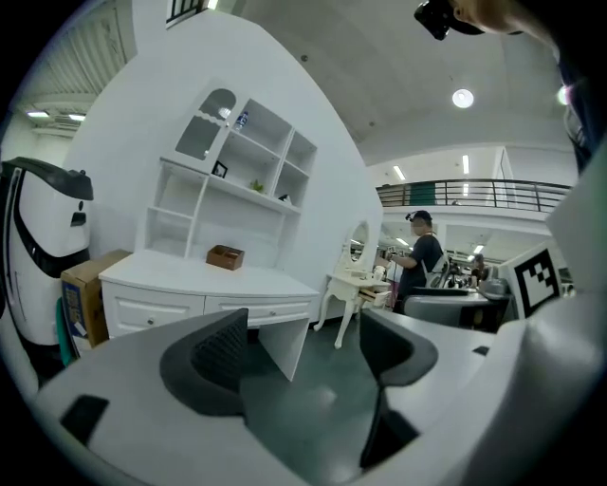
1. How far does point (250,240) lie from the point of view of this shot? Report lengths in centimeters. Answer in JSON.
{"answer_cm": 111.2}
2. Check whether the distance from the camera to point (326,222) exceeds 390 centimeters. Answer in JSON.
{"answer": false}
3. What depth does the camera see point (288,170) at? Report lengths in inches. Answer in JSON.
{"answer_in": 42.4}
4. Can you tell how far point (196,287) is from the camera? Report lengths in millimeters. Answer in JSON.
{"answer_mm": 441}
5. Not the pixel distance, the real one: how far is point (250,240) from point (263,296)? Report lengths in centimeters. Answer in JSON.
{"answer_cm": 63.4}
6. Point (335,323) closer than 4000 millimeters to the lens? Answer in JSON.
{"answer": true}
